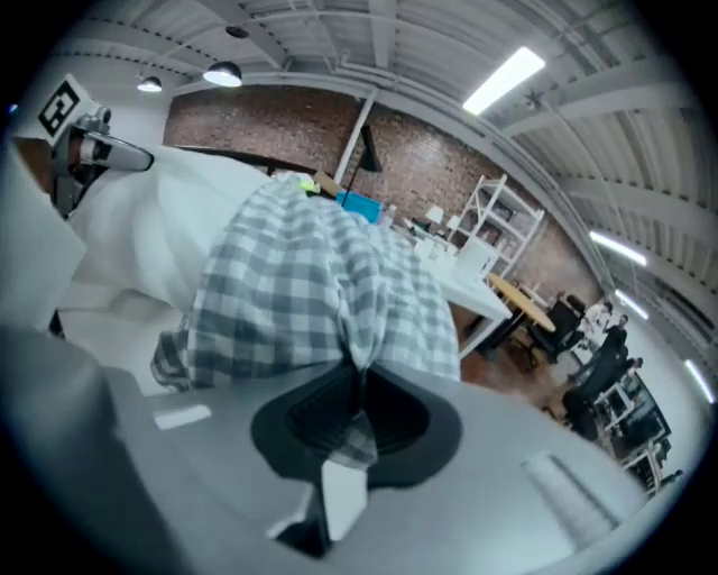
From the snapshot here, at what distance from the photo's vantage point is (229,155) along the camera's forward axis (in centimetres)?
72.2

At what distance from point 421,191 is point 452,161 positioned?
0.739 metres

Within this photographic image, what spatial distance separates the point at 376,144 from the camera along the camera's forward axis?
7.437ft

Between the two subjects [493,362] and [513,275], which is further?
[513,275]

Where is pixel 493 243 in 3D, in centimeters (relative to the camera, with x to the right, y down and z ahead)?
(241.8, -67.1, 261.0)

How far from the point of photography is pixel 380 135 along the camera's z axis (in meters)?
2.189

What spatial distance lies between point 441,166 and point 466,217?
936 millimetres

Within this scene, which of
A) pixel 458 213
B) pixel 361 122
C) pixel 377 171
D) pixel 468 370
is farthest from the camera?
pixel 458 213

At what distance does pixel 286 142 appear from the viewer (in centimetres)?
236.4

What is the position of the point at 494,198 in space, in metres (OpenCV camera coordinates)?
(1.791, -1.099, 1.802)

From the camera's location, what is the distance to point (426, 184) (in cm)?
244.3

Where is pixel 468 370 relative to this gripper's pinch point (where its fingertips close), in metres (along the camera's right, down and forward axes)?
(1.036, 0.815, 1.247)

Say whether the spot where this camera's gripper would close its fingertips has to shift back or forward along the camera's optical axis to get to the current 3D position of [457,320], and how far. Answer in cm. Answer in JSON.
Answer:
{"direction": "forward", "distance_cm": 197.4}

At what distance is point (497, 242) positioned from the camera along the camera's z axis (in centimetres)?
258.6

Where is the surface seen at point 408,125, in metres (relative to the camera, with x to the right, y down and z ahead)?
(0.749, -2.429, 2.054)

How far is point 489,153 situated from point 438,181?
106.2 centimetres

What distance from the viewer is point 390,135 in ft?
7.122

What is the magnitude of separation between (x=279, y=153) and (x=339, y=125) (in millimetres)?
1172

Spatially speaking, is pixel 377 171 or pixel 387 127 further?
pixel 387 127

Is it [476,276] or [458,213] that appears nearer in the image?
[476,276]

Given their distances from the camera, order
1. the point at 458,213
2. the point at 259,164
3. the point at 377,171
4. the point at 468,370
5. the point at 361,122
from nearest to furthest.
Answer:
1. the point at 377,171
2. the point at 259,164
3. the point at 468,370
4. the point at 361,122
5. the point at 458,213

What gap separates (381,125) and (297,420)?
10.681 ft

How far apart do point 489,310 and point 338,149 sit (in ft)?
9.851

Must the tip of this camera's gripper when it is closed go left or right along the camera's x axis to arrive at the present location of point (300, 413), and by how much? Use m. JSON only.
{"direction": "left", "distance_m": 0.020}

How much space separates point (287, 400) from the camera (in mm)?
61

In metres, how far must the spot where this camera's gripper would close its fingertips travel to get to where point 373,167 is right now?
0.909

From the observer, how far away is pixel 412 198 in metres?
2.577
